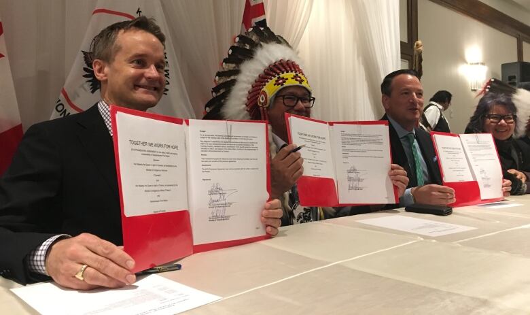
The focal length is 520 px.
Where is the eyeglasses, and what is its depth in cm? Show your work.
Pixel: (295, 99)
Endpoints: (276, 96), (314, 102)
Span in pixels = sqrt((314 - 276)**2 + (102 - 96)**2) = 38 px
Actual span ~ 14.9 cm
Depth = focal length * actual span / span in pixels = 520 * 14.9 / 38 = 203.9 cm
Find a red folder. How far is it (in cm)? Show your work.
Pixel: (152, 227)
Endpoints: (129, 109), (162, 262)
Span in pixels = sqrt((162 - 129)**2 + (262 - 109)**2) = 157 px
Actual span ~ 34.5 cm
Depth = focal length * actual span / span in pixels = 520 * 34.5 / 157 = 114.3 cm
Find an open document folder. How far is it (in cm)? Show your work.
Pixel: (188, 184)
Endpoints: (119, 184), (268, 184)
Span in pixels = 268 - 119 = 149 px
Actual span ~ 35.7 cm
Depth = focal length * actual span / span in pixels = 520 * 35.7 / 149 = 124.6 cm
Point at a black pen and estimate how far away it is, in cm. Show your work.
Pixel: (162, 269)
Endpoints: (136, 273), (181, 265)
Span in pixels = sqrt((181 - 136)**2 + (273 - 265)**2) = 46 px
Actual span ~ 10.1 cm
Depth = focal length * actual span / span in pixels = 520 * 10.1 / 46 = 114.2 cm
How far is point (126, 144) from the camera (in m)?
1.095
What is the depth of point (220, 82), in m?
2.137
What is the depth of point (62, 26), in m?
1.820
